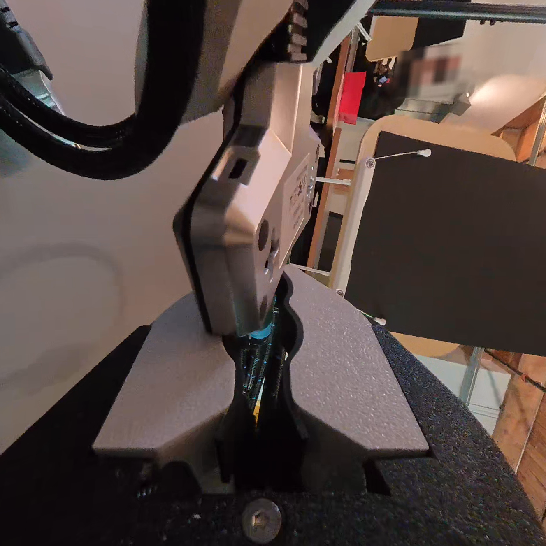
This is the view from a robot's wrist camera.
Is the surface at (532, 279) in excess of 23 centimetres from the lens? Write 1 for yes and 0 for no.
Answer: 1
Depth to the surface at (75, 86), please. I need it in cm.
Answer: 16.5 centimetres
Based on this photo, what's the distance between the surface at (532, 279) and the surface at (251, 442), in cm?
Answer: 60.8 centimetres
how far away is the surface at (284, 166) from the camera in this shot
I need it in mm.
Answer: 83 millimetres
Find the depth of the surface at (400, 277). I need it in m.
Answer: 0.512 metres
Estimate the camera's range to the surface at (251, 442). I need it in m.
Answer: 0.099 metres
